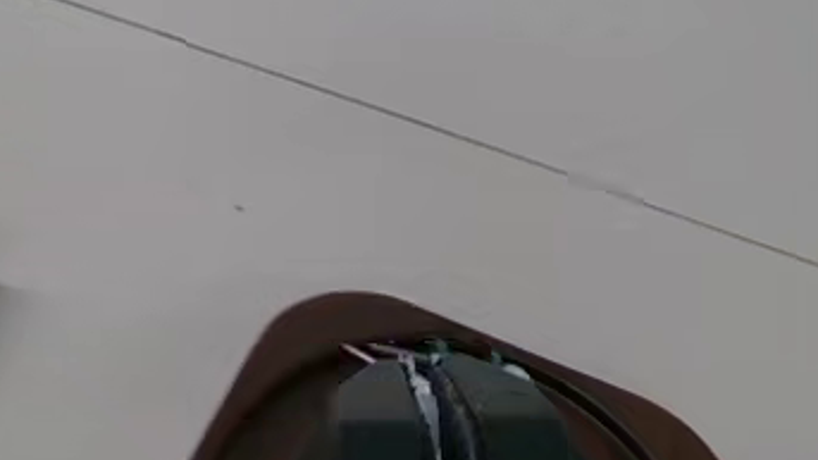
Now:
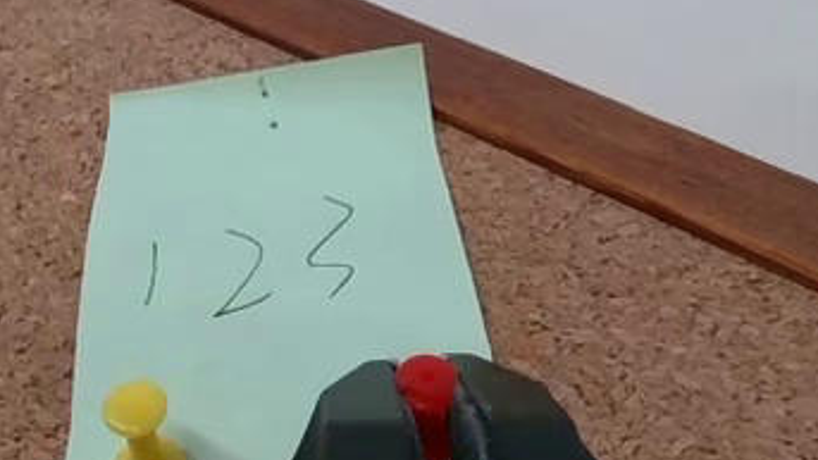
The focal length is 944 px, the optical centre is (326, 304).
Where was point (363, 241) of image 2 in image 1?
out of view
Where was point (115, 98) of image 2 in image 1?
out of view
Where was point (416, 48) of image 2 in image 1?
out of view
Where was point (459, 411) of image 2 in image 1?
on the gripper
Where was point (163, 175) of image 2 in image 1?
out of view
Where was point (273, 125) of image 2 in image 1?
out of view
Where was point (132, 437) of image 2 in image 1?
out of view
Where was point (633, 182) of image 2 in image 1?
out of view
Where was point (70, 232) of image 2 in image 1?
out of view
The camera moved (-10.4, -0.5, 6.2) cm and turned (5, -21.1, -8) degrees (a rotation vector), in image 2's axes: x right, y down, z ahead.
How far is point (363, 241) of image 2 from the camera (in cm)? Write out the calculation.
Same point in image 1: out of view, so can't triangulate
Depth by eye ~ 12.5 cm
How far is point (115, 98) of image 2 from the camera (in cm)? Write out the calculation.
Same point in image 1: out of view, so can't triangulate
Depth by eye ~ 14.8 cm
